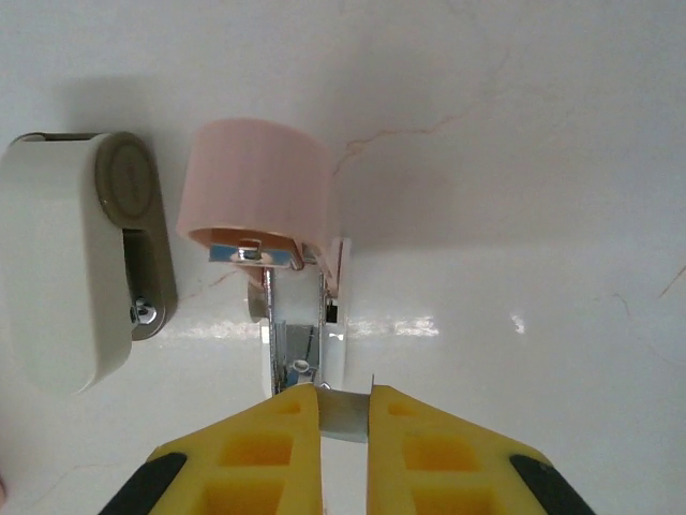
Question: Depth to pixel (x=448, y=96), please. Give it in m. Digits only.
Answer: 0.112

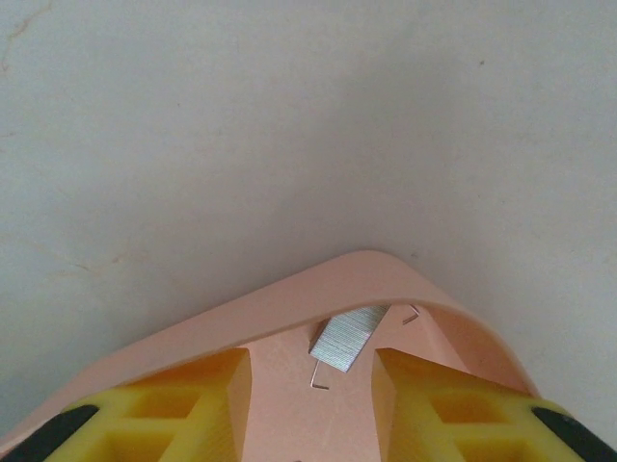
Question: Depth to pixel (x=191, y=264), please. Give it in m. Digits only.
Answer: 0.118

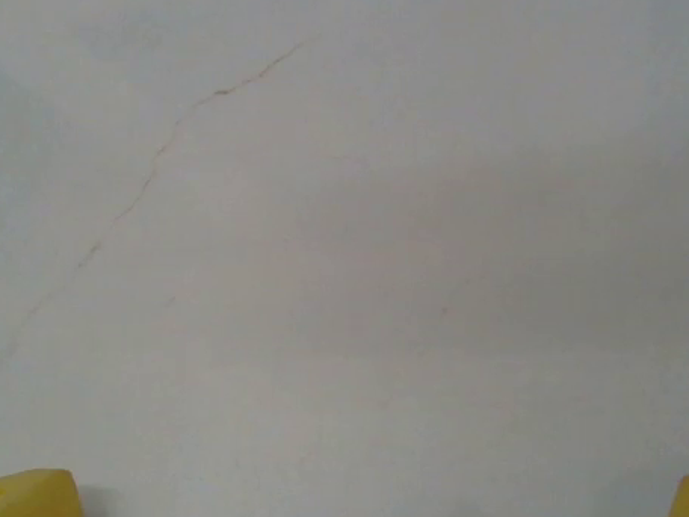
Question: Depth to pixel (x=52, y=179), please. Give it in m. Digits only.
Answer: 0.329

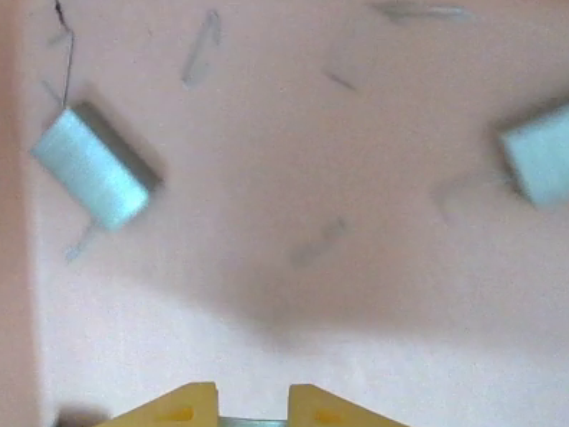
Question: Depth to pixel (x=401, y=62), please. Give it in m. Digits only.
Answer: 0.088

